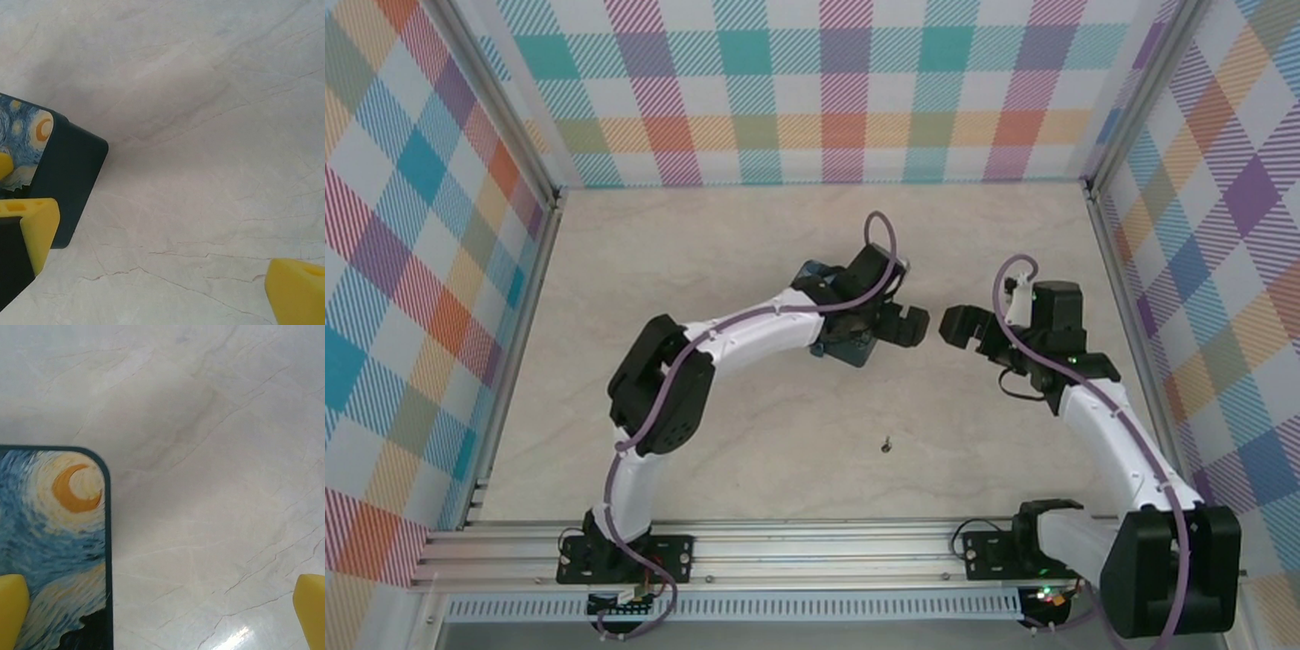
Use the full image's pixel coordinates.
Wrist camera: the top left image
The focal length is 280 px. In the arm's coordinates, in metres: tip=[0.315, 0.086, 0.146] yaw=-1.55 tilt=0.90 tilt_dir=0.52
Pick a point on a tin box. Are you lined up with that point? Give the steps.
Tin box: pixel (72, 177)
Where the gripper would land if lowered straight down: (221, 262)
Error right in the picture ≈ -0.117 m
Error up in the picture ≈ 0.075 m
Picture right, in the arm's axes = (cos(yaw), sin(yaw)) = (cos(-1.55), sin(-1.55)) = (0.021, -1.000)
Picture up, in the arm's axes = (-sin(yaw), cos(yaw)) = (1.000, 0.021)
Move = error right · picture right + error up · picture up = -0.117 · (0.021, -1.000) + 0.075 · (1.000, 0.021) = (0.073, 0.119) m
Goal = tip + move = (0.315, 0.086) + (0.073, 0.119) = (0.388, 0.205) m
Distance to move = √(0.073² + 0.119²) = 0.140 m
Lined up (within 0.02 m)? 0.140 ≥ 0.02, so no
